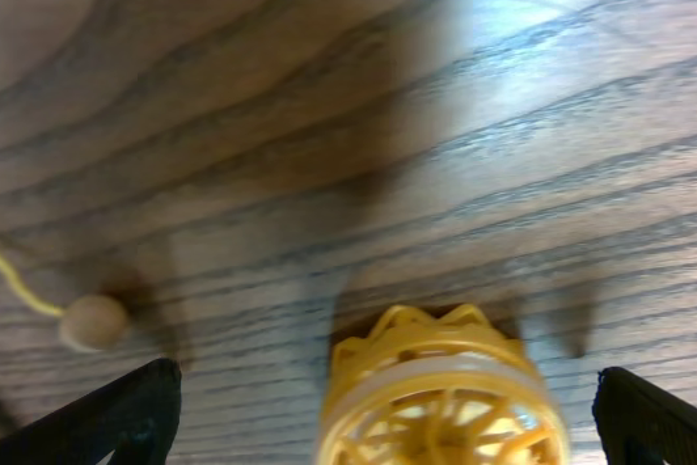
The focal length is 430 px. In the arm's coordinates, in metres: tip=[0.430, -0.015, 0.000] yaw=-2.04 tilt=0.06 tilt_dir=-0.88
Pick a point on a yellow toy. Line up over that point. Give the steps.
Yellow toy: pixel (439, 401)
Going straight down, the gripper lands at: (385, 381)
Gap right in the image ≈ 0.010 m
Gap up in the image ≈ 0.009 m, after correcting for the viewing angle (in raw pixels, the point is below the landing spot)
Image right, in the arm's axes = (cos(yaw), sin(yaw)) = (cos(-2.04), sin(-2.04)) = (-0.452, -0.892)
Image up, in the arm's axes = (-sin(yaw), cos(yaw)) = (0.892, -0.452)
Move = gap right * image right + gap up * image up = 0.010 * (-0.452, -0.892) + 0.009 * (0.892, -0.452) = (0.004, -0.013) m
Target = tip + move = (0.430, -0.015) + (0.004, -0.013) = (0.434, -0.028) m
Length of the move = sqrt(0.004^2 + (-0.013)^2) = 0.014 m
Lined up before moving (within 0.02 m)? 0.014 < 0.02, so yes
